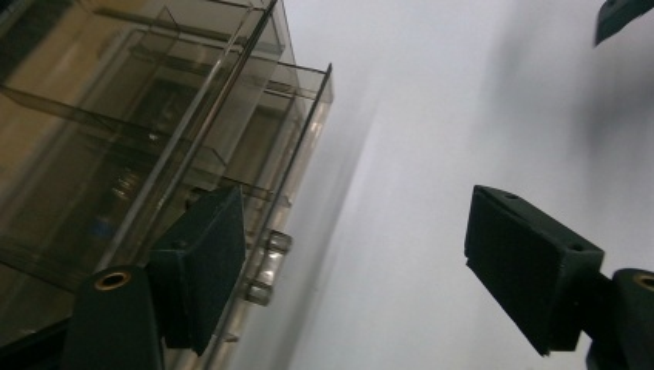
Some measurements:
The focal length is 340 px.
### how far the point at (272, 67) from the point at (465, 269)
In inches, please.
6.6 in

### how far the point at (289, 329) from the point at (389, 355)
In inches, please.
2.4 in

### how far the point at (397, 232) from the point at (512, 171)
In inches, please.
3.6 in

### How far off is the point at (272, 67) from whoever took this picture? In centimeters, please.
17.7 cm

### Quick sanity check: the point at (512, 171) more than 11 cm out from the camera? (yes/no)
yes

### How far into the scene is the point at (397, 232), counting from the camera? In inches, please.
8.7 in

